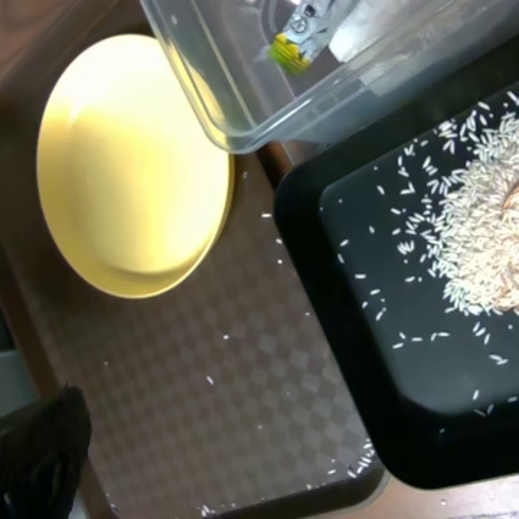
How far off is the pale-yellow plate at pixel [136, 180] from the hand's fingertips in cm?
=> 30.3 centimeters
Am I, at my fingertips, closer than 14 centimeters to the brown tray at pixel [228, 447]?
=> no
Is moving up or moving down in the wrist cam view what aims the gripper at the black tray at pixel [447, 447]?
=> down
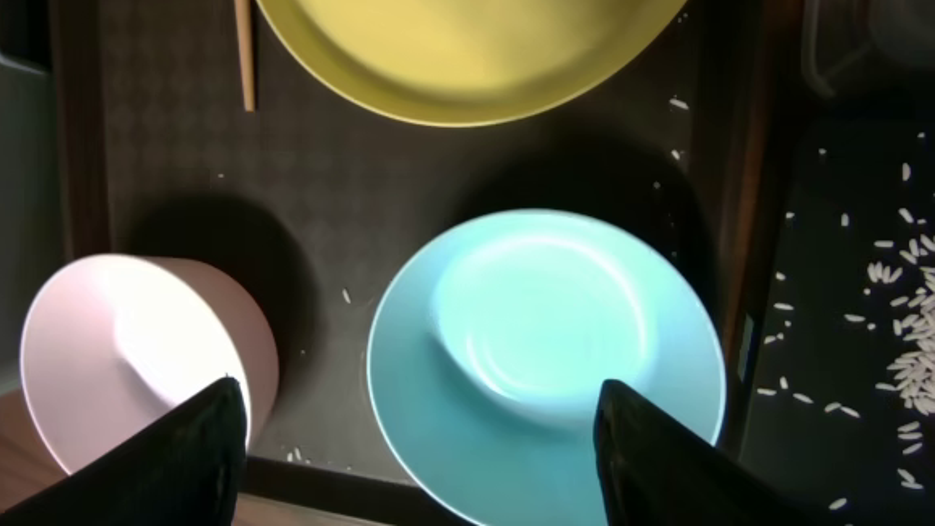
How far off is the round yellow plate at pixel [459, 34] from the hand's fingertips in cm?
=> 16.5 centimeters
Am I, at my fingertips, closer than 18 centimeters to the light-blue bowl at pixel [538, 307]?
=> yes
